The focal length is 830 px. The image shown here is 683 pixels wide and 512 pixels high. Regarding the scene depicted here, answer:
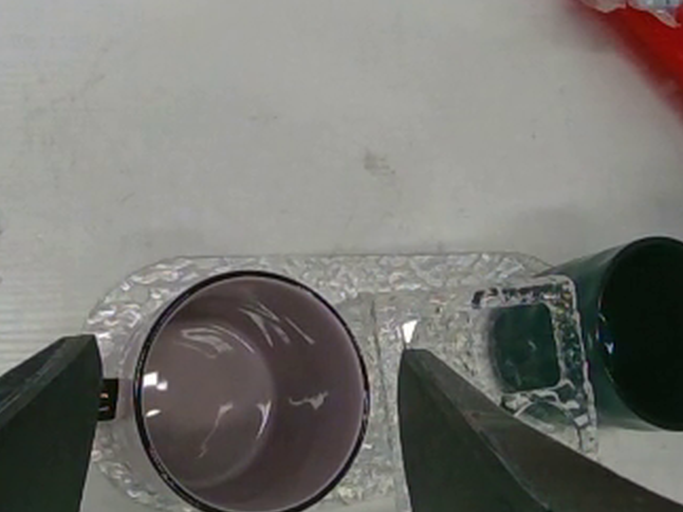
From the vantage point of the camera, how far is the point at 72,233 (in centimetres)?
36.2

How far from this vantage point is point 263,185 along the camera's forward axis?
408 millimetres

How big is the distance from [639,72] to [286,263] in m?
0.277

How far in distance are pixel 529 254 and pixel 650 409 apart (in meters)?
0.104

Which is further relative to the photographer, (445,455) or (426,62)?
(426,62)

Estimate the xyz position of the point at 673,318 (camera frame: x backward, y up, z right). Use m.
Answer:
(-0.432, -0.032, 0.166)

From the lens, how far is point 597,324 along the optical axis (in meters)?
0.368

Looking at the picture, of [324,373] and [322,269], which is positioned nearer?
[324,373]

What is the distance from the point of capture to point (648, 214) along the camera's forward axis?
51.6 cm

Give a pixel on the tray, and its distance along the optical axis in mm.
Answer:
(445, 273), 442 mm

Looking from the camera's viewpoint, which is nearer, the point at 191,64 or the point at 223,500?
the point at 223,500

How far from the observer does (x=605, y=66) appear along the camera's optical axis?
0.524 metres

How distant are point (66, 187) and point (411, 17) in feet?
0.707

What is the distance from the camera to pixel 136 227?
375 mm

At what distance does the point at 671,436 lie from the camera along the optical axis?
491mm

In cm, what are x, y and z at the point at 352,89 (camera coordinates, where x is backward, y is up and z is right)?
(-44.1, 8.7, 0.5)

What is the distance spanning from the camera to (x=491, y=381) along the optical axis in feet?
1.444

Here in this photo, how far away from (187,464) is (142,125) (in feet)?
0.514
